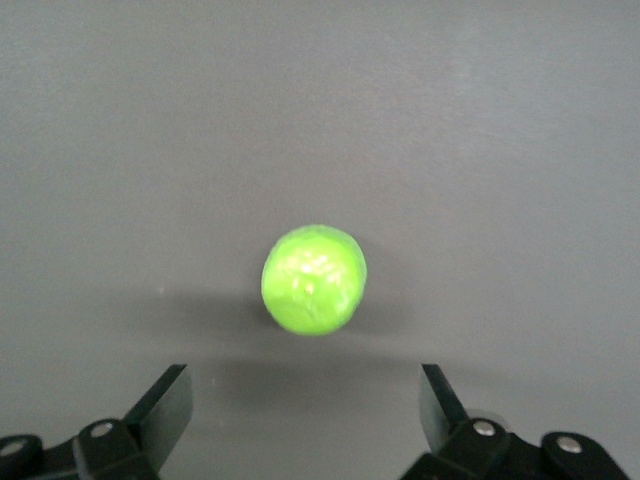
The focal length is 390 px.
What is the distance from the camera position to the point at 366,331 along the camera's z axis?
305mm

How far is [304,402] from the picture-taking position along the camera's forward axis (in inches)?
12.30

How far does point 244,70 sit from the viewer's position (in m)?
0.294

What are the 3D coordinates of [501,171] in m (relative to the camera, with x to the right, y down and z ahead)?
(0.135, -0.053, 0.291)

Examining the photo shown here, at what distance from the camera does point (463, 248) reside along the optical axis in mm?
297

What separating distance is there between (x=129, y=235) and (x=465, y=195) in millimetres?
265

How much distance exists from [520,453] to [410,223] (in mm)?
210

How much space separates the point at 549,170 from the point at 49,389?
17.29 inches

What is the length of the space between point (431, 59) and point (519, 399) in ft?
0.893

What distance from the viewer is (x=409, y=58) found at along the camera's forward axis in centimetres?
28.8

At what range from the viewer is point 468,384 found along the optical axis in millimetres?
305

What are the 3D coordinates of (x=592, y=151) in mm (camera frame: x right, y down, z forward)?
(202, -67, 287)

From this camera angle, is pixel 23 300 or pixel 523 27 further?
pixel 23 300

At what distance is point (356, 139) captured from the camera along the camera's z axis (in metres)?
0.294

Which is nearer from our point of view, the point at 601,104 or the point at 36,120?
the point at 601,104

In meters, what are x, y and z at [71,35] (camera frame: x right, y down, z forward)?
(-0.195, -0.160, 0.298)

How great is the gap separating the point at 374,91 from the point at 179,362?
0.264 meters

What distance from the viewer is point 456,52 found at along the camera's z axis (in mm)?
286

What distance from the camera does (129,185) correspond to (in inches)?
12.01

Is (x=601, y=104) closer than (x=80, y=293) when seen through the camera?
Yes

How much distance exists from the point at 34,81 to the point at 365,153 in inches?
10.49
